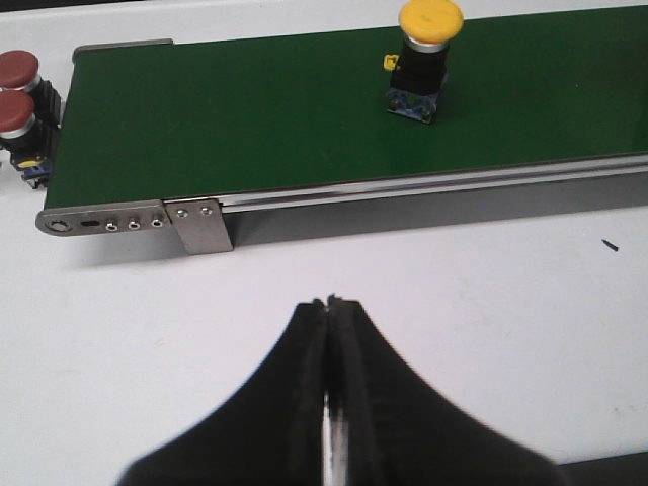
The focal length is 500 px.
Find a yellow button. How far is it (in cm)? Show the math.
Pixel: (430, 20)
Endpoints: (400, 21), (463, 21)
Apparent size = 463 - 400 = 63 px
Physical size ≈ 3.9 cm
Depth = focal length * physical size / apparent size = 500 * 3.9 / 63 = 31.0 cm
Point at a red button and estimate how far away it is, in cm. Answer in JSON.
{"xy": [18, 65], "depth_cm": 37.6}
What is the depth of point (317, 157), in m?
0.338
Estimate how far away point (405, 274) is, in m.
0.369
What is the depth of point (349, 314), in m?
0.111
